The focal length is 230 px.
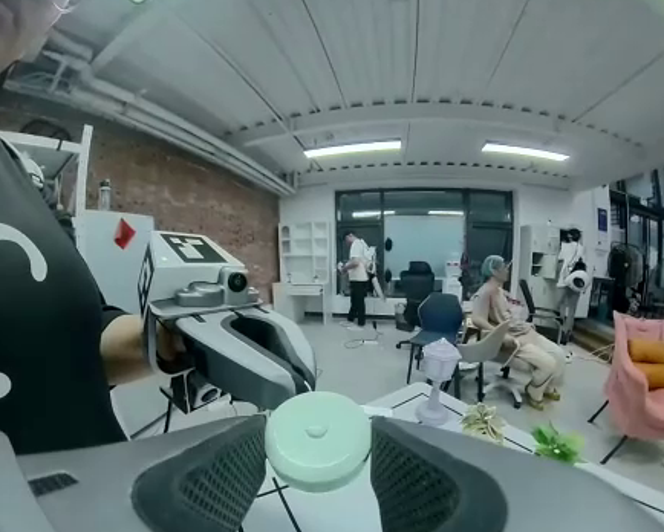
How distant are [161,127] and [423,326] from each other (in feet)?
10.47

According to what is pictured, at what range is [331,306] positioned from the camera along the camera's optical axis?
14.398 ft

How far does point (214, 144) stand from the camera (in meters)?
2.39

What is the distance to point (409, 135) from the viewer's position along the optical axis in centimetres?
318.6

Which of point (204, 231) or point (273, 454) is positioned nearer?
point (273, 454)

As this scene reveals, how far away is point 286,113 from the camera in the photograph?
8.683ft

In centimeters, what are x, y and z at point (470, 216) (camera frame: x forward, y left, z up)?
(431.9, -275.9, 105.9)

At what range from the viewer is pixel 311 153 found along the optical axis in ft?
9.96

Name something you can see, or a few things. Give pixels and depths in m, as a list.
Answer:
- round pale green tape measure (318, 442): 0.078 m

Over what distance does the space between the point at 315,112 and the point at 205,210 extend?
6.099 ft

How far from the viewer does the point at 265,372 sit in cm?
11.5

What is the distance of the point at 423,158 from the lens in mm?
3940

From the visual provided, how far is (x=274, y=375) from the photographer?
11.4cm

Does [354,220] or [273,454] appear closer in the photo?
[273,454]

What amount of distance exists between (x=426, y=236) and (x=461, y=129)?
7.077 ft

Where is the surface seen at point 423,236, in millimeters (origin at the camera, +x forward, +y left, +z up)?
(4554, -1826, 629)

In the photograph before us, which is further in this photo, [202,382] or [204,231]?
[204,231]

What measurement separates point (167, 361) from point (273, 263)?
14.454 ft
